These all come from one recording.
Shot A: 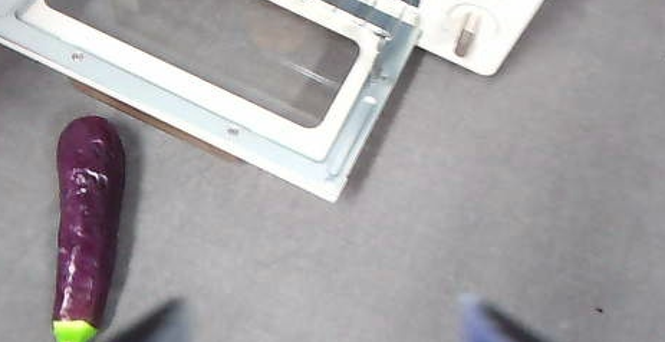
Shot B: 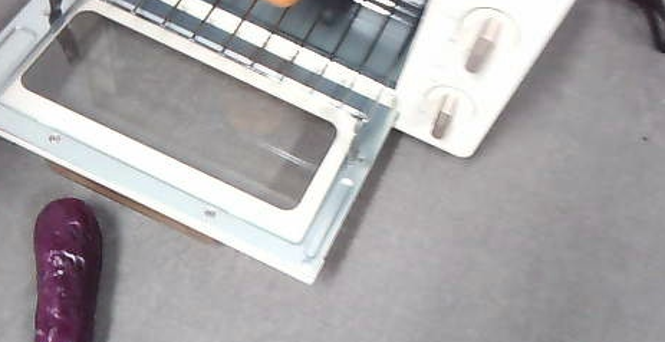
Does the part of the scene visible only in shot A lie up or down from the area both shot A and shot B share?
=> down
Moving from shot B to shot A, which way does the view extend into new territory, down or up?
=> down
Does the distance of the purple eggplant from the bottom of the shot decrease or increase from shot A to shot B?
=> decrease
